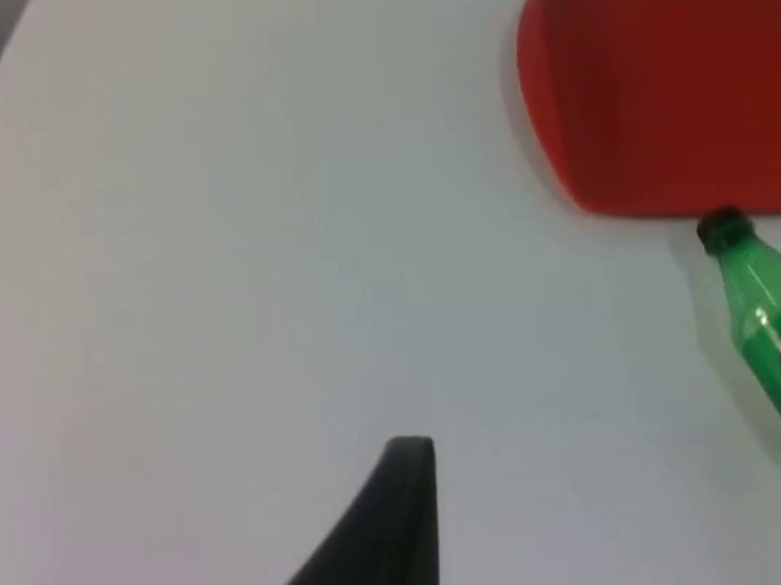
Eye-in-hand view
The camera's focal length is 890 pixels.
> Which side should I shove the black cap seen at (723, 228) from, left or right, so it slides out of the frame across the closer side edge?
Left.
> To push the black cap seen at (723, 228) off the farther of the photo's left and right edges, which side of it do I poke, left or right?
Right.
